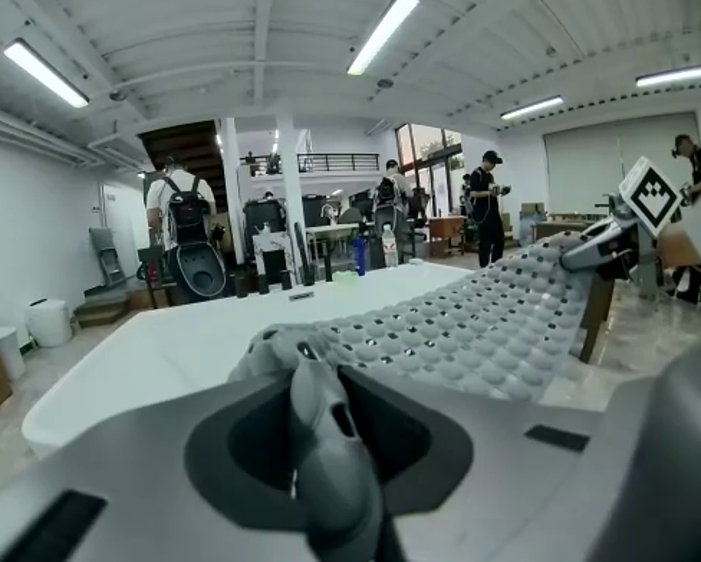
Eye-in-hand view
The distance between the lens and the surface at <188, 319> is 2.4 ft.
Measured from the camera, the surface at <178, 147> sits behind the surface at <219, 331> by 5.6 ft.
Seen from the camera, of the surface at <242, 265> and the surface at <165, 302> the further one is the surface at <242, 265>.
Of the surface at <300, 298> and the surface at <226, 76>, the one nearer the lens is the surface at <300, 298>.
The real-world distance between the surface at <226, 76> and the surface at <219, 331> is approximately 9.7 ft.
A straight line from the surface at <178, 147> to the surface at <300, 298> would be 12.2 ft long.
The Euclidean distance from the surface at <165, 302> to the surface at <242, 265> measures 3.9 ft.
